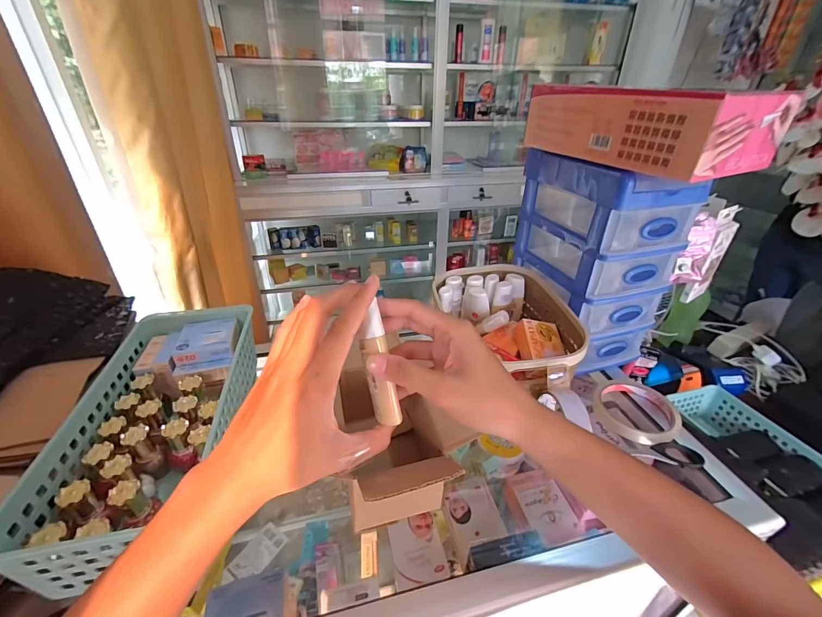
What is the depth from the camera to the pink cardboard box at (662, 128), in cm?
38.9
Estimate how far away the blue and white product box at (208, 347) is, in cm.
44.7
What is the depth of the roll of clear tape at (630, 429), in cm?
45.3
